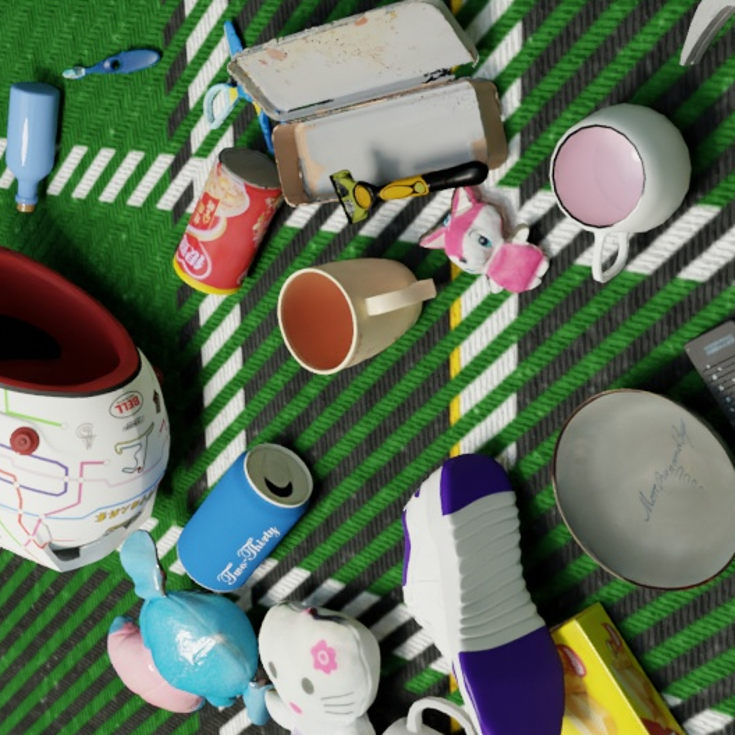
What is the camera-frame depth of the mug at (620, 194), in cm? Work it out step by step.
Opposite edges: (563, 136), (624, 267)
Real span across the view ~ 10.1 cm
Span in the image = sqrt((624 - 563)**2 + (267 - 136)**2) = 145 px
Focal length ~ 1280 px
Depth = focal length * real span / span in the image = 1280 * 10.1 / 145 = 89.2 cm
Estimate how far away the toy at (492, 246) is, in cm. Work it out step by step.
Opposite edges: (449, 210), (545, 272)
Real span across the view ~ 8.9 cm
Span in the image = sqrt((545 - 449)**2 + (272 - 210)**2) = 114 px
Depth = focal length * real span / span in the image = 1280 * 8.9 / 114 = 99.9 cm
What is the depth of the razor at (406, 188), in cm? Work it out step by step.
Opposite edges: (332, 186), (488, 175)
Real span across the view ~ 12.2 cm
Span in the image = sqrt((488 - 332)**2 + (186 - 175)**2) = 156 px
Depth = focal length * real span / span in the image = 1280 * 12.2 / 156 = 100.1 cm
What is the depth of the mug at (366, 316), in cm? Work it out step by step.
Opposite edges: (278, 294), (436, 294)
Real span across the view ~ 12.7 cm
Span in the image = 436 - 278 = 158 px
Depth = focal length * real span / span in the image = 1280 * 12.7 / 158 = 102.9 cm
